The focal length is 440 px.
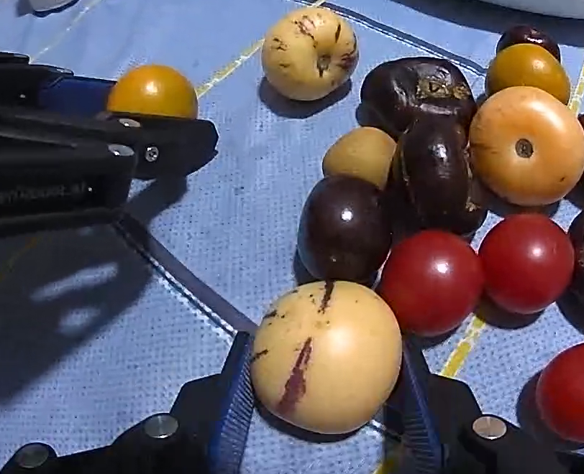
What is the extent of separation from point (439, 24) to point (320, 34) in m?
0.10

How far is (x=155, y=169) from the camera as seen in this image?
0.14m

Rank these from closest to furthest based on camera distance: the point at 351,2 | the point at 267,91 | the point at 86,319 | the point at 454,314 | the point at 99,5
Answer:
1. the point at 454,314
2. the point at 86,319
3. the point at 267,91
4. the point at 351,2
5. the point at 99,5

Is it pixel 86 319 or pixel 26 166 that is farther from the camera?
pixel 86 319

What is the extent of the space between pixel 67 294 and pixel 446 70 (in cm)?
17.2

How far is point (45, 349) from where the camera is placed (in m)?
0.14

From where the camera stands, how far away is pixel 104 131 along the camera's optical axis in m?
0.11

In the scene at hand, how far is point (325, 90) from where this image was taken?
0.583ft

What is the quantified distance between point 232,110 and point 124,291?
0.09m

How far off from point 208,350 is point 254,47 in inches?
6.32

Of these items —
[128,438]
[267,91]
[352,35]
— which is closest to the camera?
[128,438]

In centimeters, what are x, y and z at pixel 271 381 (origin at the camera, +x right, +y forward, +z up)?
(-0.5, 10.3, -3.5)

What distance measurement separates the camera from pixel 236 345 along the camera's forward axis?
4.56 inches

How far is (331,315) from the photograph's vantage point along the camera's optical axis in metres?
0.10

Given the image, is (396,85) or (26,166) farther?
(396,85)

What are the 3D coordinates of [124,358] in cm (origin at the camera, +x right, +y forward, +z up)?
(-5.5, 13.4, -3.9)

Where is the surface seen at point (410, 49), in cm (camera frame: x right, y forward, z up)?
(5.9, 20.7, 9.7)

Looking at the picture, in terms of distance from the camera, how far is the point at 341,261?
0.398 ft

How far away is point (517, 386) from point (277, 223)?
0.10 metres

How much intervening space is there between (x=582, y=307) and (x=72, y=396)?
0.17 m

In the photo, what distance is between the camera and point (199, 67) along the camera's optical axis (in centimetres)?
21.5

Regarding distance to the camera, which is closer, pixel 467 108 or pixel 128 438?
pixel 128 438

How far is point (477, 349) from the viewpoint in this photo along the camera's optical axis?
12.5 centimetres
